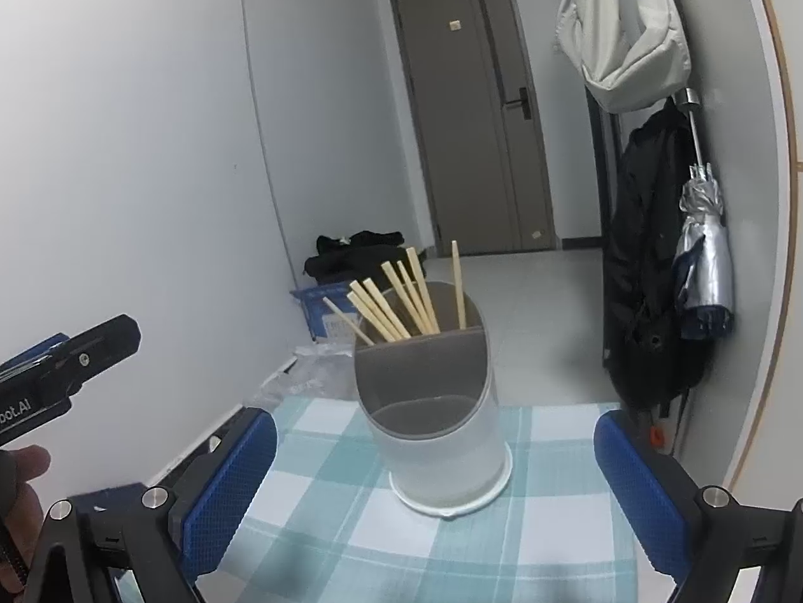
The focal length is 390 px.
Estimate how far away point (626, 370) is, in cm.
54.9
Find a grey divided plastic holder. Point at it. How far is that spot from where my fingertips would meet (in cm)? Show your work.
Where the fingertips would meet: pixel (441, 406), depth: about 12.9 cm
Grey divided plastic holder: pixel (428, 399), depth: about 29.4 cm
Forward = object depth - fingertip depth = 29.4 - 12.9 = 16.5 cm
Right of the fingertips: about -0.9 cm
Down from the fingertips: about 4.1 cm
Straight-line distance = sqrt(forward^2 + right^2 + down^2) = sqrt(16.5^2 + (-0.9)^2 + 4.1^2) = 17.0 cm
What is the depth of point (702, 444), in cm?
50.2
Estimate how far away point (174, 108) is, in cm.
91.1
